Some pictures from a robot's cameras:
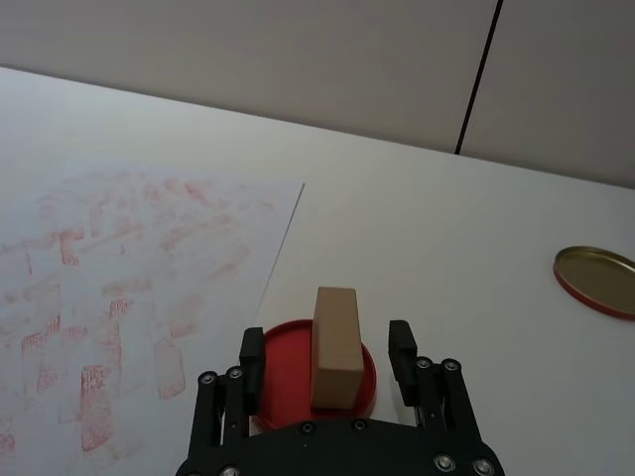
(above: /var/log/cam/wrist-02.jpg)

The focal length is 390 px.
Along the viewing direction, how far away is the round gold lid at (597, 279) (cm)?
26.6
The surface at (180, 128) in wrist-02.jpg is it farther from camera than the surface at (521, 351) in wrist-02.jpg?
yes
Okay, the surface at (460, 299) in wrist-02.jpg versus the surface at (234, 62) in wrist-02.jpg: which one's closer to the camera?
surface at (460, 299) in wrist-02.jpg
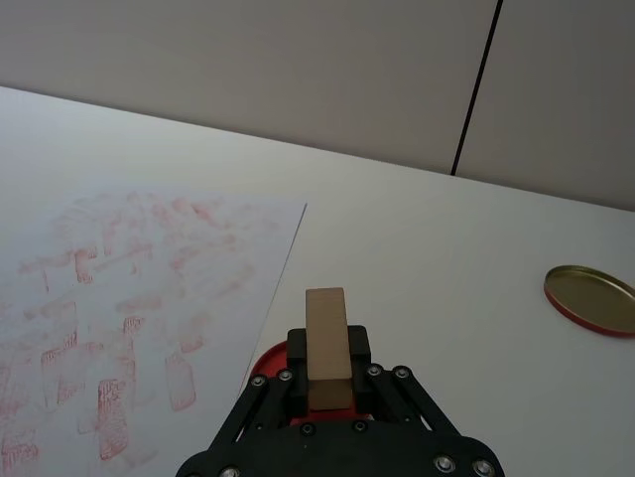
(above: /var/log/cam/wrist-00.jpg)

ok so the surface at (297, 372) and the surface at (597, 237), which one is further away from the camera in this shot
surface at (597, 237)
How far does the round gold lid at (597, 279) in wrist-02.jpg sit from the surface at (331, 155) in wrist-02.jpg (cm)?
24.3
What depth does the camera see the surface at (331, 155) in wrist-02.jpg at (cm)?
38.7
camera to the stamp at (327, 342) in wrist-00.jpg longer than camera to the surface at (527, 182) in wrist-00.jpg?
no
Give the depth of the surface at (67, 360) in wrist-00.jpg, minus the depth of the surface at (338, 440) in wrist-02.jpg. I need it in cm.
11.0
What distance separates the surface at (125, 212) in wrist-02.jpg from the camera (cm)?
29.1
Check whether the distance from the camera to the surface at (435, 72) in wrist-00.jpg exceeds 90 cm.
no
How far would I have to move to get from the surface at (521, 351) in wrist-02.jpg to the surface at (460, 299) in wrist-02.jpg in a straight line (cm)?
4.5
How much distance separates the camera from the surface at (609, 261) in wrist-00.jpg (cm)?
32.1
